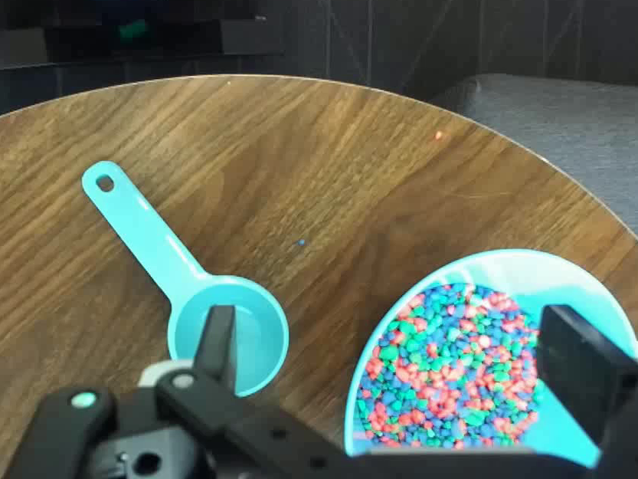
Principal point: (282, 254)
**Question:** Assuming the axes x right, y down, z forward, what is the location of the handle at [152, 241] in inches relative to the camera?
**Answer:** (-2.8, -0.3, 11.9)

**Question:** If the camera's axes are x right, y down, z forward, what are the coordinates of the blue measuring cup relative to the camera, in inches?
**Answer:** (-1.9, 0.7, 11.9)

